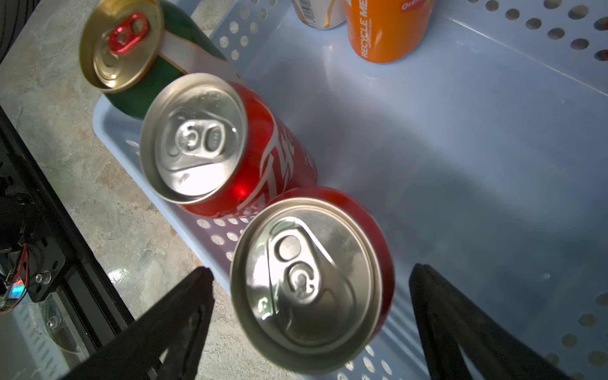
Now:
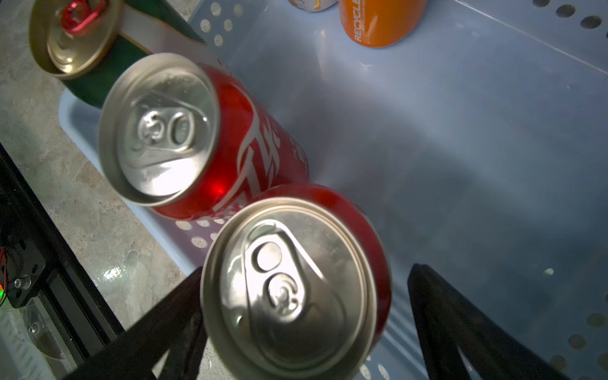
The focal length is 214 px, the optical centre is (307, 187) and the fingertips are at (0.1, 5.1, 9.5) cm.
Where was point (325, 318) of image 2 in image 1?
[338, 301]
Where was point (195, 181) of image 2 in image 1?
[225, 183]
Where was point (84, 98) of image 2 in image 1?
[122, 109]
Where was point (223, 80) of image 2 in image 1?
[248, 96]
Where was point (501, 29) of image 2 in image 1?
[498, 48]
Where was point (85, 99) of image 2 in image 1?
[123, 110]
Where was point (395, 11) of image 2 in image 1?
[399, 30]
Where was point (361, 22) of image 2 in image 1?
[367, 40]
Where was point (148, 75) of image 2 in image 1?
[183, 91]
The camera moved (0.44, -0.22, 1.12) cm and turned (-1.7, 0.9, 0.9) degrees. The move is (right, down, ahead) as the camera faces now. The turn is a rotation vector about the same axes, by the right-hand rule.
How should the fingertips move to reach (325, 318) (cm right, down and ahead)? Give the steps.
In image 1: (338, 301)
Lens distortion: small
Without the rotation = (338, 301) rotated by (1.7, -0.9, -0.9) degrees = (336, 292)
Shift in y = 292 − 318 = -26 px
Pixels from centre = 292 − 187 = 105 px
Depth = (focal length × move down − pixels from centre × move ahead) ÷ shift = (214 × (-0.22) − 105 × 1.12) ÷ (-26) = (-47.08 − 117.6) ÷ (-26) = -164.68 ÷ (-26) = 6.3 cm
Right of the camera ≈ 0.5 cm
Down from the camera ≈ 3.6 cm
Offset = (right, down, depth) − fingertips = (0.5, 3.6, 6.3) − (0.1, 5.1, 9.5) = (0.4, -1.5, -3.2) cm
Between the fingers? no
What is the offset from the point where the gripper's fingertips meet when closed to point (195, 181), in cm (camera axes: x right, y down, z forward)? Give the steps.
In image 1: (225, 183)
Lens distortion: small
Without the rotation = (225, 183) rotated by (1.7, -0.9, -0.9) degrees = (221, 178)
Shift in x = 221 − 195 = 26 px
Pixels from centre = 221 − 307 = -86 px
Depth = (focal length × move right − pixels from centre × move ahead) ÷ shift = (214 × 0.44 − (-86) × 1.12) ÷ 26 = (94.16 − (-96.32)) ÷ 26 = 190.48 ÷ 26 = 7.3 cm
Right of the camera = (x − centre x) × depth ÷ focal length = (195 − 307) × 7.3 ÷ 214 = -3.8 cm
Down from the camera = (y − centre y) × depth ÷ focal length = (181 − 187) × 7.3 ÷ 214 = -0.2 cm
Offset = (right, down, depth) − fingertips = (-3.8, -0.2, 7.3) − (0.1, 5.1, 9.5) = (-3.9, -5.3, -2.2) cm
Between the fingers? no
